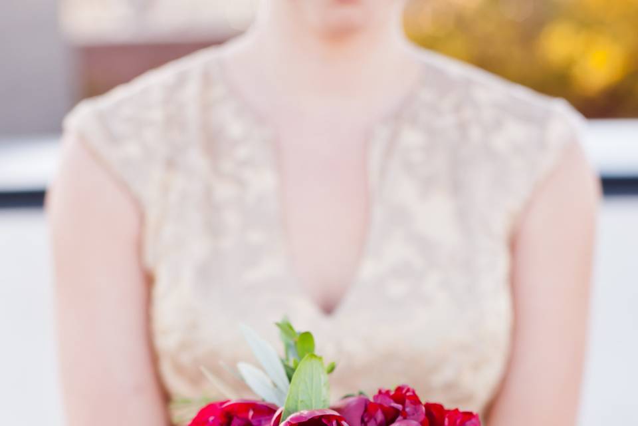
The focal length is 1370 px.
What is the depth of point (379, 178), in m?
1.17
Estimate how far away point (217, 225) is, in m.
1.15
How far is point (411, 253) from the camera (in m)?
1.15
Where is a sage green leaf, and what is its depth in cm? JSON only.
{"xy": [308, 387], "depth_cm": 76.2}
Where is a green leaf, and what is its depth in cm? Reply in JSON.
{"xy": [267, 359], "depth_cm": 80.9}
